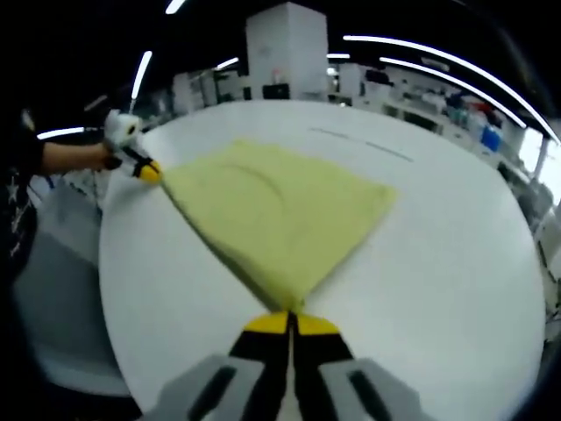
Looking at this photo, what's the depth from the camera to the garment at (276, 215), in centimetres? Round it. 21
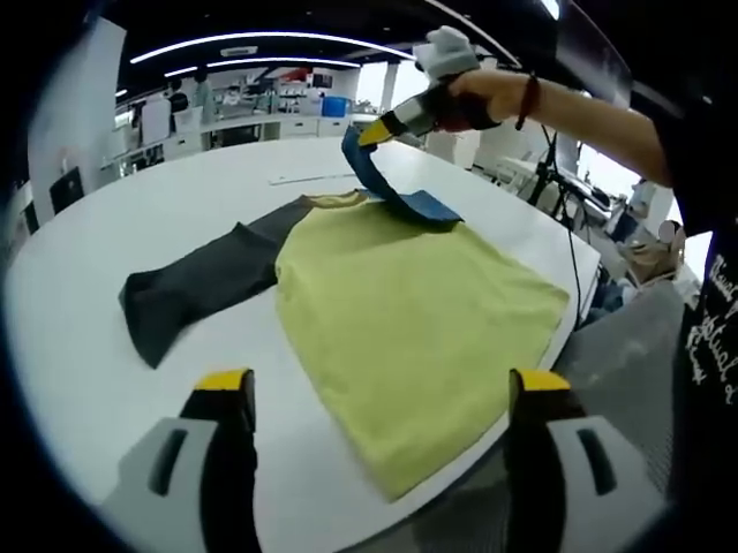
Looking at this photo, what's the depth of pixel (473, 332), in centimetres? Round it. 24
